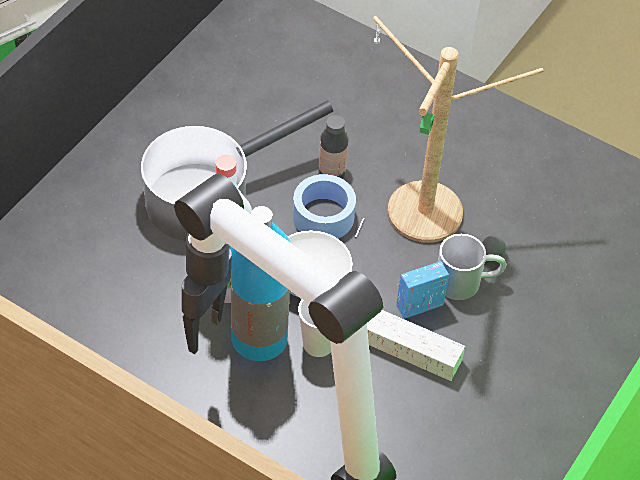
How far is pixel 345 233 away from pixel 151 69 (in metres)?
0.493

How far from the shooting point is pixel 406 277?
235.2 cm

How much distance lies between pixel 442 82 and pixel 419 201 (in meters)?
0.295

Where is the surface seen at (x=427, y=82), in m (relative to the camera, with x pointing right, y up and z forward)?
(0.192, 0.281, 2.719)

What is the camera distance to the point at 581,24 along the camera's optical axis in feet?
12.764

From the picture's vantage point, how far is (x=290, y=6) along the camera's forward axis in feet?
9.255

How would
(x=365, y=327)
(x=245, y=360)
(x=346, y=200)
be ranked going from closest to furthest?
(x=365, y=327) → (x=245, y=360) → (x=346, y=200)

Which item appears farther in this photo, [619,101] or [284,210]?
[619,101]

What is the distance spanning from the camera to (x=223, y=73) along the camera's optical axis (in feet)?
8.897

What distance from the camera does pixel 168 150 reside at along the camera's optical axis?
252.9cm

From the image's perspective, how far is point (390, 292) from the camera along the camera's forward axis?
2438mm

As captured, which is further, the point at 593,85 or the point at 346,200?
the point at 593,85

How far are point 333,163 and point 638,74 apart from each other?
1.506 meters

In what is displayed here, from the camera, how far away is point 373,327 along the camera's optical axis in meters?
2.347

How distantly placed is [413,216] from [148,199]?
0.436m

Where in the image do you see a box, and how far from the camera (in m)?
(422,289), 2.361 m

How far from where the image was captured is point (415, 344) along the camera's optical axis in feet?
7.647

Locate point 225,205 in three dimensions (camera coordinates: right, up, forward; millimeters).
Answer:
(-120, 44, 1925)

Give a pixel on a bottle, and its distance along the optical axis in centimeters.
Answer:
(333, 148), 250.0 centimeters
